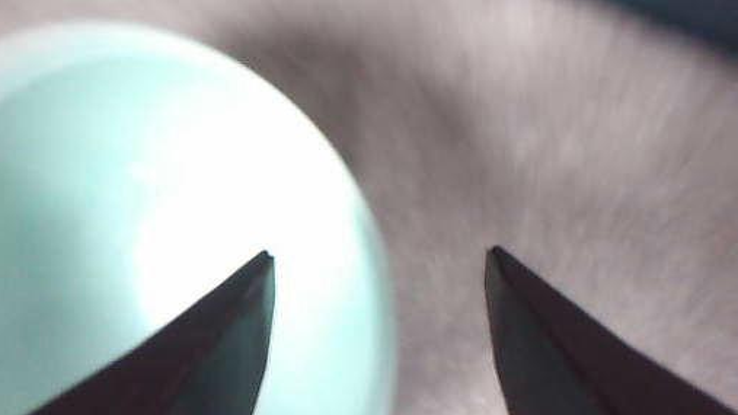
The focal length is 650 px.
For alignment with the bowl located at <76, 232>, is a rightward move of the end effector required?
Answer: No
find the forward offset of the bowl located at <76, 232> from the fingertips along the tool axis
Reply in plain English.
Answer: The fingertips would draw level with the bowl located at <76, 232> after a forward move of 48 millimeters.
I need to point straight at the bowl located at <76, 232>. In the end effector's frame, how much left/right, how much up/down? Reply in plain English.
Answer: To line the gripper up with the bowl located at <76, 232> in its own frame, it should move 81 millimeters to the left and 21 millimeters down.
